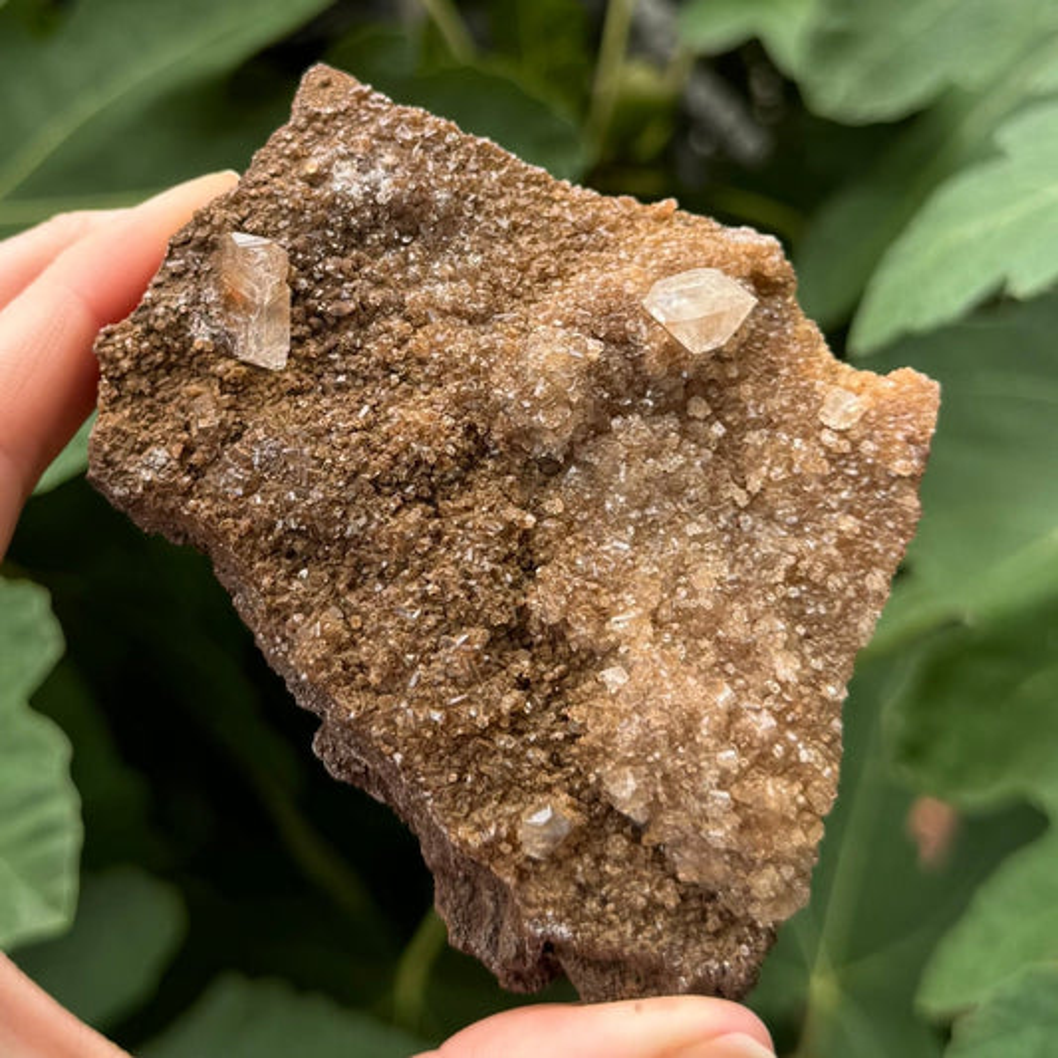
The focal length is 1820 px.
Estimate the mineral specimen seen at [529, 529]'s real width, not how big it looks in the image. [cm] Just the number.
6.1
Work out how long the clear pointed crystal seen at [255, 298] is. [cm] Just the number.
1.2
From this photo, how wide is the clear pointed crystal seen at [255, 298], in cm? Just the number.
0.6
